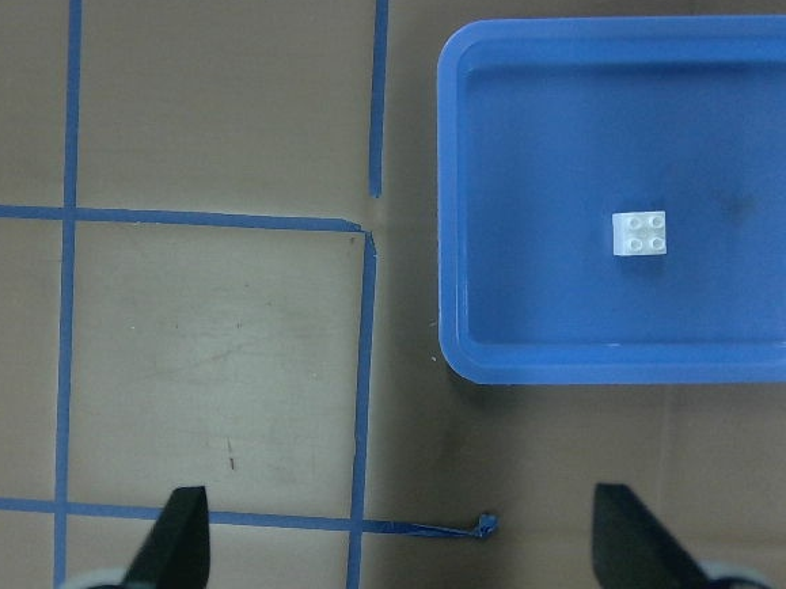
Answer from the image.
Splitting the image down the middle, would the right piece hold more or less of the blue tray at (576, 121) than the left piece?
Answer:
more
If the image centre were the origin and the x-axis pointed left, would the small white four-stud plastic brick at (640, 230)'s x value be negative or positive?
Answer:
negative
